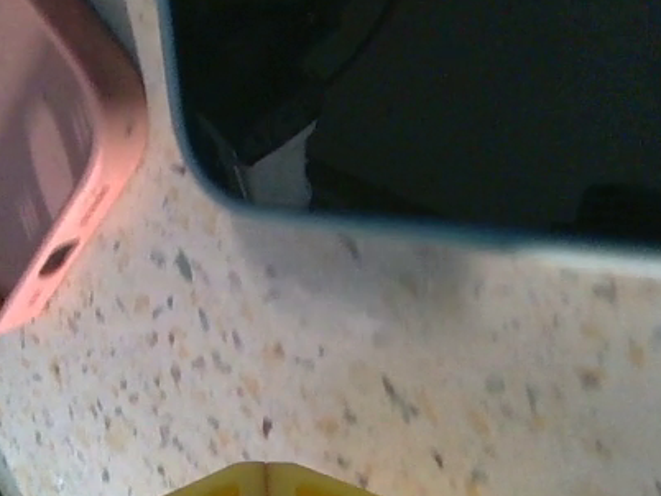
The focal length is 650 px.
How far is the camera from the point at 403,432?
9.0cm

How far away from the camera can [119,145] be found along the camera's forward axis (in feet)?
0.315

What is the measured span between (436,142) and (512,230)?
0.013 metres

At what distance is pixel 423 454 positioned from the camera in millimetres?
89

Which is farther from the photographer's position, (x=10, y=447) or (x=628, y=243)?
(x=10, y=447)

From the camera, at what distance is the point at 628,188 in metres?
0.067

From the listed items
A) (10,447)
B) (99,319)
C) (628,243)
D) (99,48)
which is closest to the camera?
(628,243)

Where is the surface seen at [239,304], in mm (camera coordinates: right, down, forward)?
(-14, 9, 100)

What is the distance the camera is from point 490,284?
78mm

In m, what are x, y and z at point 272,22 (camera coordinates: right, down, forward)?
(-0.008, -0.029, 0.082)

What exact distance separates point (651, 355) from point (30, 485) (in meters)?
0.147

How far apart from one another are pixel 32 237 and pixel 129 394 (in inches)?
1.46

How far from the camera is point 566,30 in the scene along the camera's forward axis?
0.066 m

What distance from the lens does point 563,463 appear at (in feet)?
0.260

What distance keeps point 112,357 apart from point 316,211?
0.195 feet

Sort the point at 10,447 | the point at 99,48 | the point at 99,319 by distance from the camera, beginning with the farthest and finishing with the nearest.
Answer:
1. the point at 10,447
2. the point at 99,319
3. the point at 99,48

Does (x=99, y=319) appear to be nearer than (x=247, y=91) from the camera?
No

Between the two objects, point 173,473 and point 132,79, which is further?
point 173,473

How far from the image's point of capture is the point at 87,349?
0.125m

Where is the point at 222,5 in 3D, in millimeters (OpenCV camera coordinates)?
(-14, -32, 84)

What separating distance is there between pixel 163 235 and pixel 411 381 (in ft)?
0.153

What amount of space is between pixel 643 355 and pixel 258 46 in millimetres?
58

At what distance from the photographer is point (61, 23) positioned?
0.304ft
